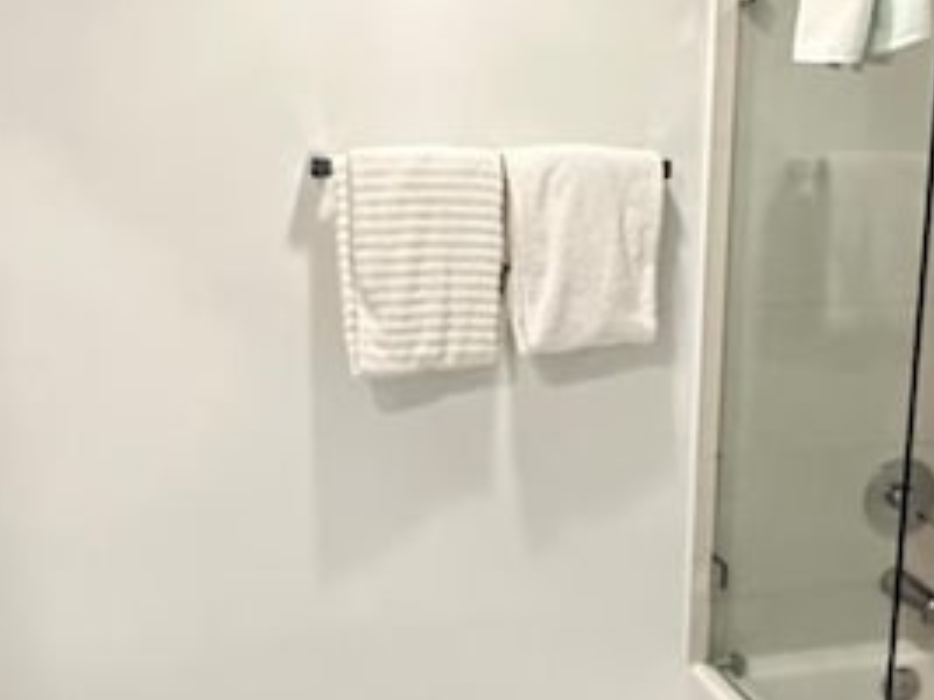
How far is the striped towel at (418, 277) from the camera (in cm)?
191.5
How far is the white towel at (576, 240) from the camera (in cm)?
200.4
